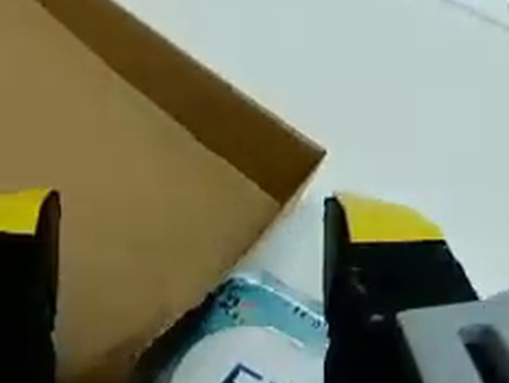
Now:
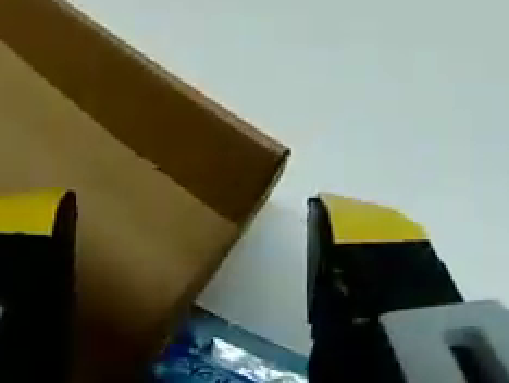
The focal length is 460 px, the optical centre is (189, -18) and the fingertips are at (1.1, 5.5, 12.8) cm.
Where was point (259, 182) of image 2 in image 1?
[302, 173]
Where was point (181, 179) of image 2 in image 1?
[243, 169]
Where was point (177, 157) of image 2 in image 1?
[242, 153]
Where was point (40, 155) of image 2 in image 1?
[136, 151]
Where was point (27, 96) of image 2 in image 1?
[128, 109]
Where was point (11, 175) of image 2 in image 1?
[104, 166]
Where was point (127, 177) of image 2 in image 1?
[203, 166]
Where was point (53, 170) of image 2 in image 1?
[144, 162]
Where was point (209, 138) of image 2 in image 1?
[269, 142]
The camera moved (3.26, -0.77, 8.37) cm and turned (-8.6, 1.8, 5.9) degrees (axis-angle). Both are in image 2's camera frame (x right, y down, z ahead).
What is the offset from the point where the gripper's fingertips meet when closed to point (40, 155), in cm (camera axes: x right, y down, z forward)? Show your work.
Same point in image 1: (136, 151)
Lens distortion: too large to triangulate
Depth ≈ 15.8 cm
Right of the camera ≈ -5.6 cm
Down from the camera ≈ 6.5 cm
Offset = (right, down, depth) − fingertips = (-5.6, 6.5, 15.8) − (1.1, 5.5, 12.8) = (-6.7, 1.0, 3.0) cm
Between the fingers? no
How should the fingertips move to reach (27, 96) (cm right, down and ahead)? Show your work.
Same point in image 1: (128, 109)
Lens distortion: too large to triangulate
Depth ≈ 18.0 cm
Right of the camera ≈ -6.8 cm
Down from the camera ≈ 4.8 cm
Offset = (right, down, depth) − fingertips = (-6.8, 4.8, 18.0) − (1.1, 5.5, 12.8) = (-7.9, -0.7, 5.2) cm
Between the fingers? no
